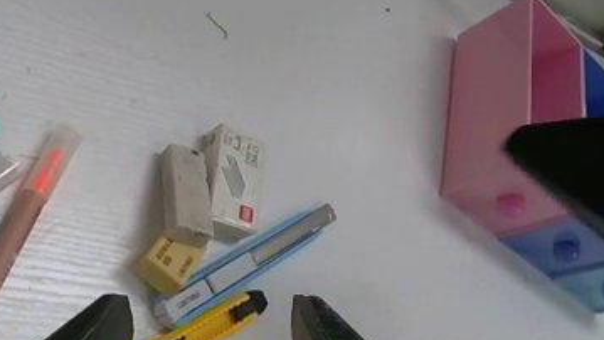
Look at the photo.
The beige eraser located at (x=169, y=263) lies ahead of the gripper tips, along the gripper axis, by 10.0 cm.
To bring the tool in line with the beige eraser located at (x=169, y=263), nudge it left.
